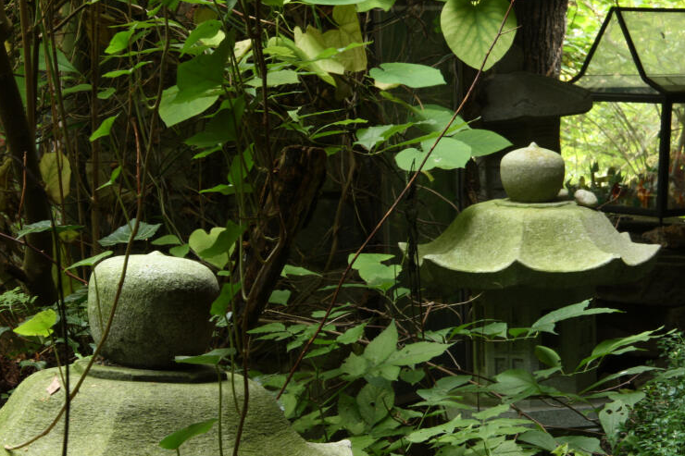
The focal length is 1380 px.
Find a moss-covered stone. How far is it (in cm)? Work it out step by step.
Pixel: (152, 309)
Edge pixels: (88, 312), (209, 305)
Size in the image = sqrt((209 - 88)^2 + (312 - 305)^2) = 121 px
Physical size ≈ 12.2 cm
Depth = focal length * physical size / size in the image = 1380 * 12.2 / 121 = 139.1 cm
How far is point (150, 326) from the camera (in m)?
1.374
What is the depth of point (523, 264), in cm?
191.7
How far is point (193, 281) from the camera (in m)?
1.382
